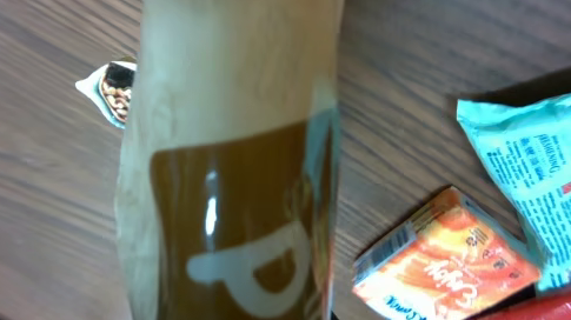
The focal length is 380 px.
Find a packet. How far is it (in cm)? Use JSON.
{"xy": [445, 267], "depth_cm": 18.7}
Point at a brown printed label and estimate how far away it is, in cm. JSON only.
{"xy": [244, 191], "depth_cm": 5.2}
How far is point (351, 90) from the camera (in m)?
0.181
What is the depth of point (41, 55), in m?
0.215
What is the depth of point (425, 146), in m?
0.184
